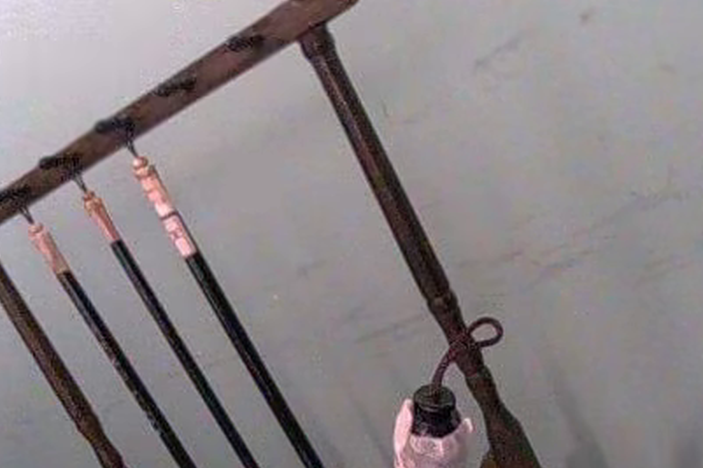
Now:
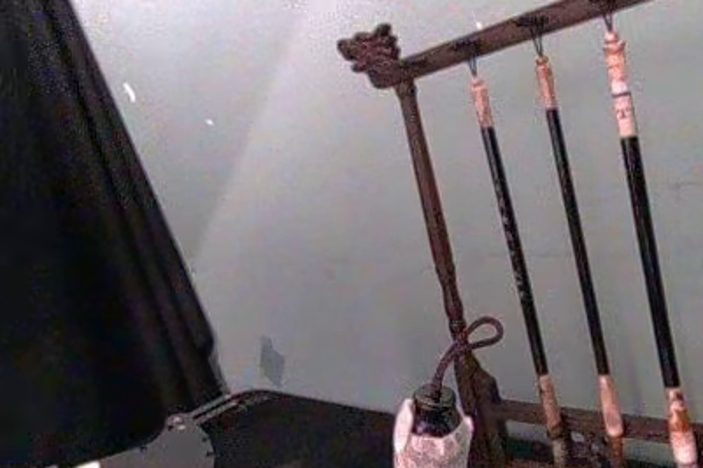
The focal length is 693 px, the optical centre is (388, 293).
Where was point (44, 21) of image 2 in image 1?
out of view
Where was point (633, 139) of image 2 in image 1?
[196, 255]
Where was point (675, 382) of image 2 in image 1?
out of view
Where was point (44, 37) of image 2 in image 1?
out of view
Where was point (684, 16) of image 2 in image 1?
[250, 114]
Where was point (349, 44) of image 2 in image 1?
out of view
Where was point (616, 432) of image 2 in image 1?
out of view
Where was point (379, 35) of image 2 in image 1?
out of view
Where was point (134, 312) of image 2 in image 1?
out of view
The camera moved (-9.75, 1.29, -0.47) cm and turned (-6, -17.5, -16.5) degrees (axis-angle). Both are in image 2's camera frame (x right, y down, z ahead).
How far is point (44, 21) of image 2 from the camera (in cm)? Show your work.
Match in image 1: out of view, so can't triangulate
Depth ≈ 95.2 cm
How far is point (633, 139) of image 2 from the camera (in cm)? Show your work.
Match in image 1: (196, 255)
Lens distortion: small
Corrected for the turn = (196, 255) rotated by (6, 17.5, 16.5) degrees = (437, 162)
Shift in x = 437 - 633 = -196 px
Pixels from centre = 437 - 388 = 49 px
Depth = (focal length · move right - pixels from centre · move ahead) / shift = (693 · (-9.75) - 49 · (-0.47)) / (-196) = (-6756.75 - (-23.03)) / (-196) = -6733.72 / (-196) = 34.4 cm
